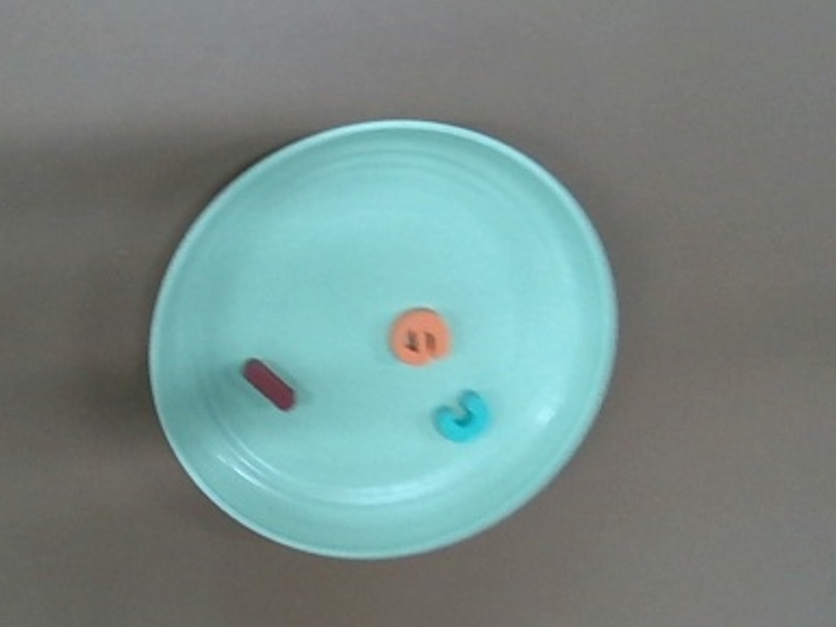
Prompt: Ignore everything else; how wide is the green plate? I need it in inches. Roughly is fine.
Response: about 8 inches

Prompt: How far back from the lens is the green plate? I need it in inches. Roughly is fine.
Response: about 14 inches

